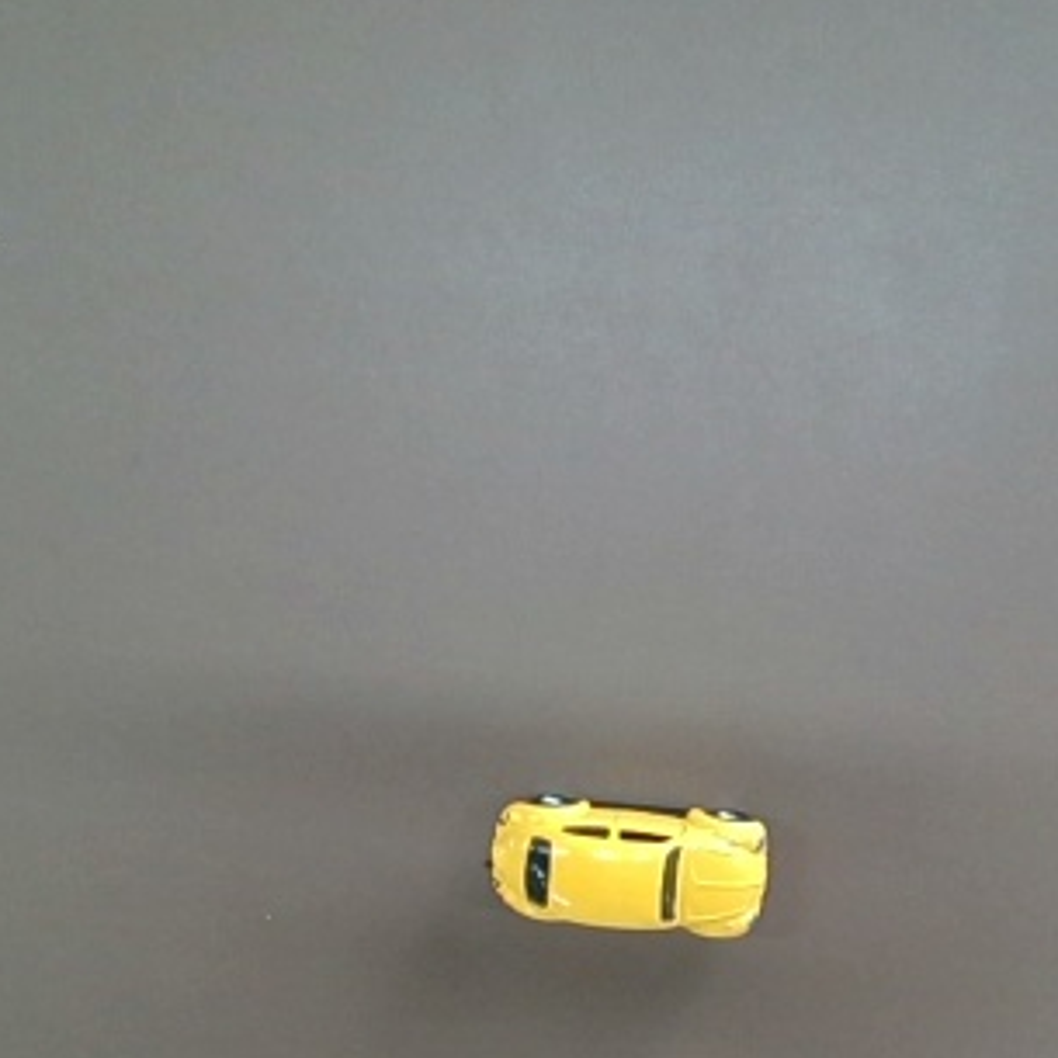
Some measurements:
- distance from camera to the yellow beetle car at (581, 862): 49.9 cm.
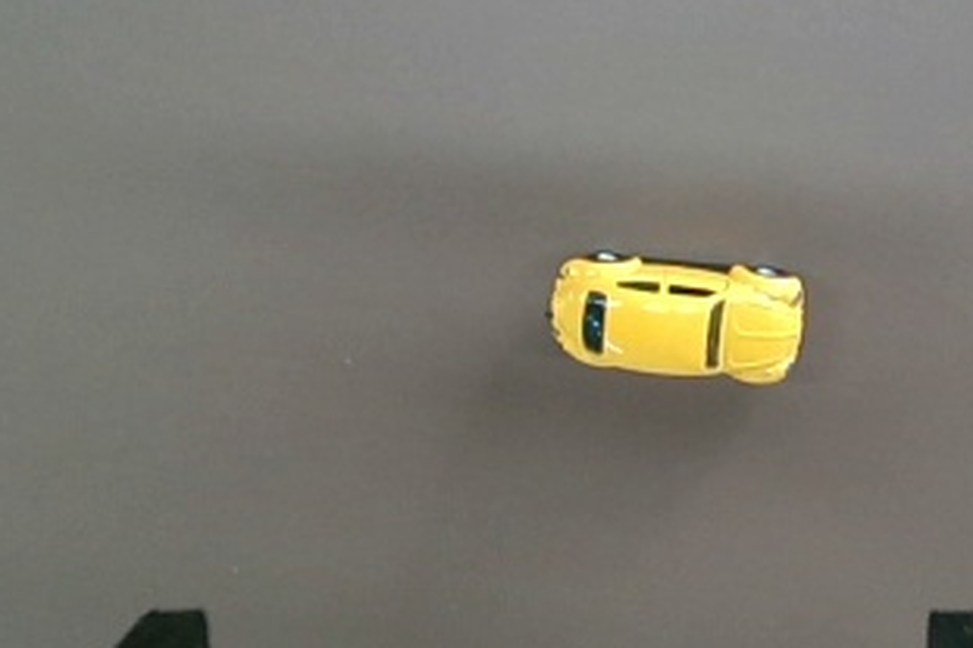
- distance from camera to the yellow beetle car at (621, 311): 49.4 cm.
